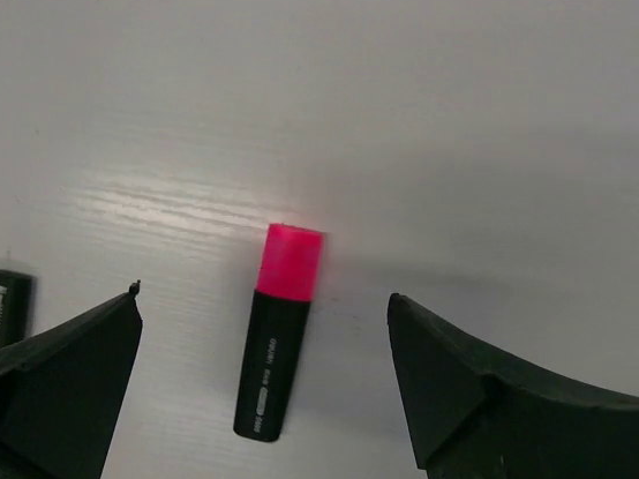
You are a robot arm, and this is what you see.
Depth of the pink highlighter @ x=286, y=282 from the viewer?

20.8 cm

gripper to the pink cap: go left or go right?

Right

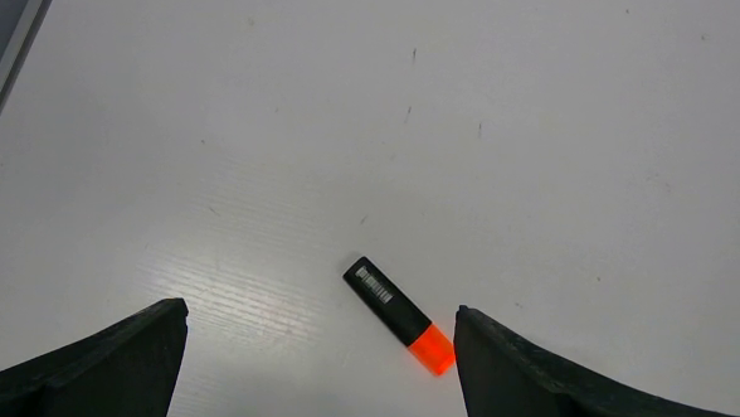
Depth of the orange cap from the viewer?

36.7 cm

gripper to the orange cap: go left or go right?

Right

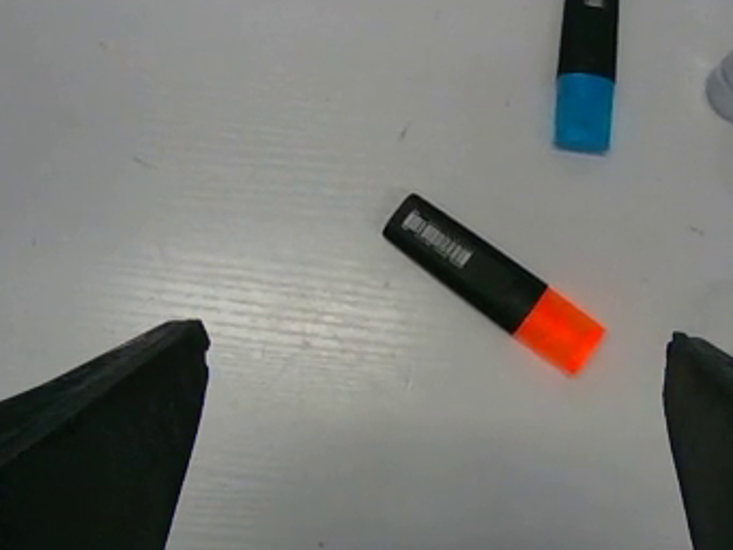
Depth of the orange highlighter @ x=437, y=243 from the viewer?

36.4 cm

